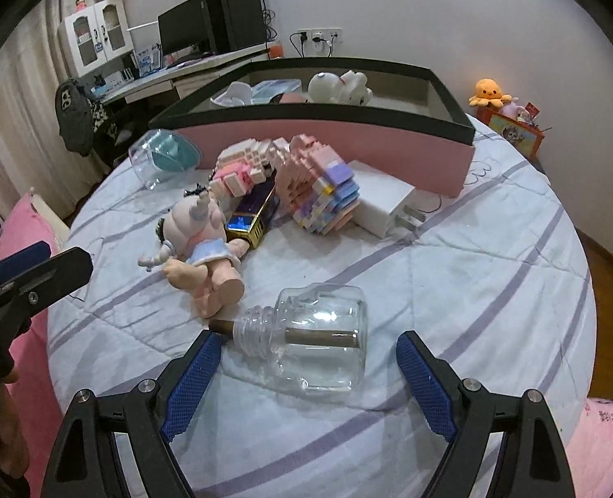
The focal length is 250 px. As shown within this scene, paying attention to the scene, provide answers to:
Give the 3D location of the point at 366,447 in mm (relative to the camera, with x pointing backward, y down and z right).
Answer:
(-78, 81, 25)

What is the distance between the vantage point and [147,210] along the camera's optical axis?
18.6cm

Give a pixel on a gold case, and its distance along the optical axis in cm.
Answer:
(251, 215), 15.1 cm

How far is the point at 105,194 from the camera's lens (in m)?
0.220

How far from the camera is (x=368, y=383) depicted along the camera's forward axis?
0.097 m

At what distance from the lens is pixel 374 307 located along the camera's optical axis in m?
0.120

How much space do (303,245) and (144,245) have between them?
0.120m

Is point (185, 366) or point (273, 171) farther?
point (273, 171)

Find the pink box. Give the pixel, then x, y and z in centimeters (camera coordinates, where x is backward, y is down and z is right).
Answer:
(394, 151), at (-15.9, -6.9, 6.1)

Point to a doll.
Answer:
(200, 249)

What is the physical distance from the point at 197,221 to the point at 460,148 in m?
0.172

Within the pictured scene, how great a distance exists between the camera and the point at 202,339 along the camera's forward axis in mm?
98

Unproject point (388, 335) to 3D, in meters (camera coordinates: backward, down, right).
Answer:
(-0.110, 0.040, 0.039)

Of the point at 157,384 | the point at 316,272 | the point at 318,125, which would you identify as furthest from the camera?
the point at 318,125

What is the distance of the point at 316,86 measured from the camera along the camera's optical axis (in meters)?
0.242

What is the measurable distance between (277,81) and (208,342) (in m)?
0.312

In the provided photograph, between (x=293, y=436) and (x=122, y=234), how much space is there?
0.642ft

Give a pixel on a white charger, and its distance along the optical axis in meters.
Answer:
[384,209], 0.137 meters

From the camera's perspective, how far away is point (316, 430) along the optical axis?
0.085 m

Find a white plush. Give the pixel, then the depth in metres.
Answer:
(339, 85), 0.227 metres

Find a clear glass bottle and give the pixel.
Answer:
[315, 338]

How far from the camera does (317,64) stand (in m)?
0.303
